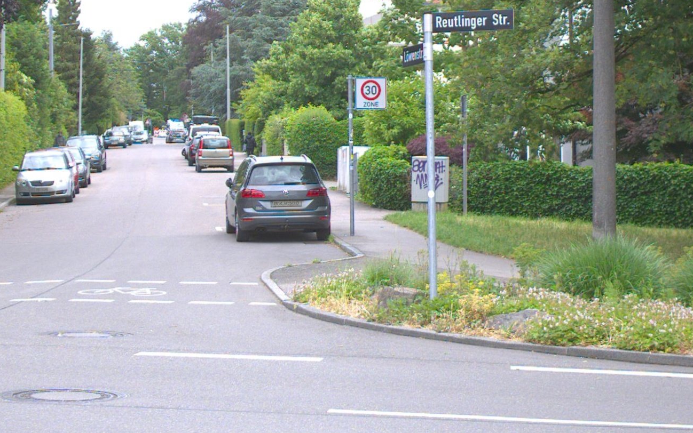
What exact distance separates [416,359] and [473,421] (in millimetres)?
3644

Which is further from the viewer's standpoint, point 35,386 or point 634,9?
point 634,9

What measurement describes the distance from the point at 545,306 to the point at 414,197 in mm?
27203

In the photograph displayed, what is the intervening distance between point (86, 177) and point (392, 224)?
18.0 m

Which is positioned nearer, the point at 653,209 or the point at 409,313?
the point at 409,313

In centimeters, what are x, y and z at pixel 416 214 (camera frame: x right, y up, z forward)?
(148, 5, 3895)

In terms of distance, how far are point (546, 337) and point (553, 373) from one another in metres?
1.83

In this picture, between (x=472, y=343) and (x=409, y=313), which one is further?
(x=409, y=313)

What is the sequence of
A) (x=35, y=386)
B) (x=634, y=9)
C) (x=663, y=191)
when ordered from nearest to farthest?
1. (x=35, y=386)
2. (x=634, y=9)
3. (x=663, y=191)

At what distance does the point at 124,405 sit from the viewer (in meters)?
11.5

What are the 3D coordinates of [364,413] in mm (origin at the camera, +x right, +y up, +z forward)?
(113, -1224, 11451)

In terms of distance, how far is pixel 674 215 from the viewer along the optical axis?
42.1 metres

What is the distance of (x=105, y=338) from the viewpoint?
16.2m

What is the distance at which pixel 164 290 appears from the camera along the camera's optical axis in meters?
22.5

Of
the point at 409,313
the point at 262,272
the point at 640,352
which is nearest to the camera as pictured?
the point at 640,352

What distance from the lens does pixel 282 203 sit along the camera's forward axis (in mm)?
33141

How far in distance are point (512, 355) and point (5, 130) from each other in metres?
40.6

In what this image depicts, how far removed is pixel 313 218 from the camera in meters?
33.2

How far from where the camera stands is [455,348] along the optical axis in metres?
16.3

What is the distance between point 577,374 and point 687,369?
45.4 inches

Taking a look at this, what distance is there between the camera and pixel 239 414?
445 inches

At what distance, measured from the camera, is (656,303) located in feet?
56.0

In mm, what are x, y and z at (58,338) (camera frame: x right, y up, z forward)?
(-2540, -1076, 16119)
